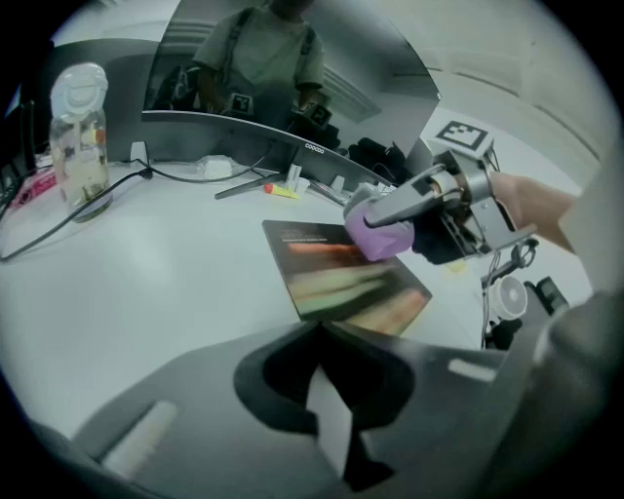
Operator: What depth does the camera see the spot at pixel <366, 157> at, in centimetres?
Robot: I'd estimate 33.1cm.
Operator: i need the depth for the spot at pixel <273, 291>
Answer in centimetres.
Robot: Somewhere near 12.5cm.
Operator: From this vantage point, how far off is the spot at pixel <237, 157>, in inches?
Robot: Looks like 11.1in.
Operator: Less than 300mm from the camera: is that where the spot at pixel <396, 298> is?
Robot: Yes.
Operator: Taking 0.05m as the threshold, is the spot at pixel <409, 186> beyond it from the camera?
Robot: Yes.
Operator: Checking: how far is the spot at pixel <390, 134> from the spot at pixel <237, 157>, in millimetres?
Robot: Around 384mm.
